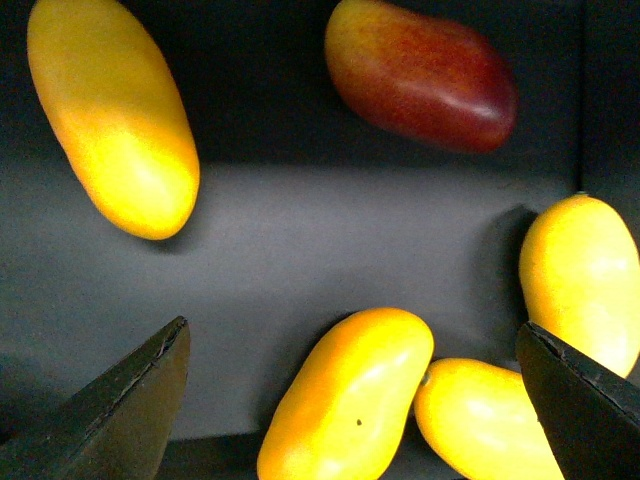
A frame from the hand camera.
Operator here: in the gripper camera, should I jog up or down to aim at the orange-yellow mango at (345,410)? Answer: Go down.
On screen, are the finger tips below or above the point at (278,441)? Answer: In the photo, the finger tips are above the point at (278,441).
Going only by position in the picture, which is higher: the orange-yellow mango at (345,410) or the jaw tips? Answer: In the picture, the jaw tips appear higher than the orange-yellow mango at (345,410).
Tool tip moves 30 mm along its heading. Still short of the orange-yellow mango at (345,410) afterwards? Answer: yes
